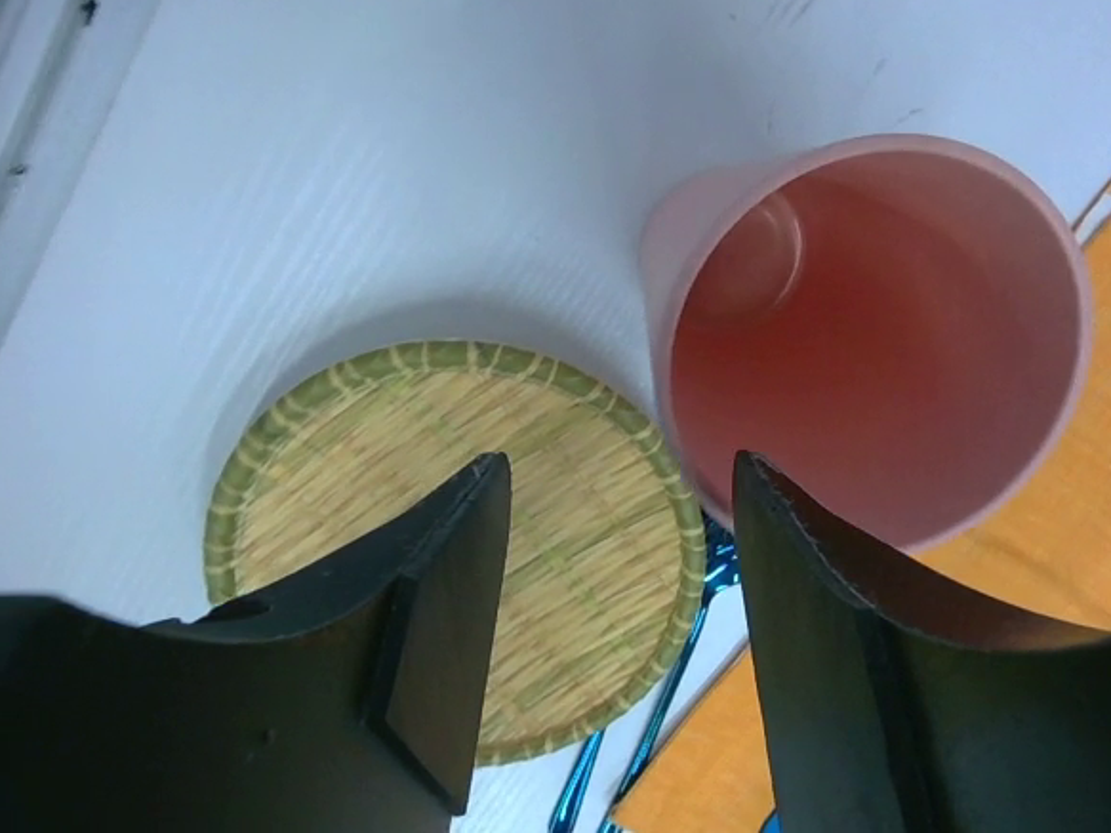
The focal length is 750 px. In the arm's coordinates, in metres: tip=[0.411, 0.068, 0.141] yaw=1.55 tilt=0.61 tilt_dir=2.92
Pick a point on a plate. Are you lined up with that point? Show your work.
Plate: pixel (570, 567)
Where the gripper would land, going straight down: (577, 337)
Offset right in the picture ~ -0.005 m
Offset up in the picture ~ -0.088 m
Picture right, in the arm's axes = (cos(yaw), sin(yaw)) = (cos(1.55), sin(1.55)) = (0.021, 1.000)
Picture up, in the arm's axes = (-sin(yaw), cos(yaw)) = (-1.000, 0.021)
Move = offset right * picture right + offset up * picture up = -0.005 * (0.021, 1.000) + (-0.088) * (-1.000, 0.021) = (0.088, -0.007) m
Goal = tip + move = (0.411, 0.068) + (0.088, -0.007) = (0.499, 0.061) m
Distance to move = sqrt(0.088**2 + (-0.007)**2) = 0.088 m
Lined up (within 0.02 m)? 0.088 >= 0.02, so no
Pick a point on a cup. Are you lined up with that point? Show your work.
Cup: pixel (890, 357)
Where the gripper would land, going straight down: (577, 337)
Offset right in the picture ~ 0.081 m
Offset up in the picture ~ 0.008 m (measured parallel to the ground, though from here the point appears below the landing spot)
Picture right, in the arm's axes = (cos(yaw), sin(yaw)) = (cos(1.55), sin(1.55)) = (0.021, 1.000)
Picture up, in the arm's axes = (-sin(yaw), cos(yaw)) = (-1.000, 0.021)
Move = offset right * picture right + offset up * picture up = 0.081 * (0.021, 1.000) + 0.008 * (-1.000, 0.021) = (-0.006, 0.081) m
Goal = tip + move = (0.411, 0.068) + (-0.006, 0.081) = (0.405, 0.149) m
Distance to move = sqrt((-0.006)**2 + 0.081**2) = 0.081 m
Lined up (within 0.02 m)? 0.081 >= 0.02, so no
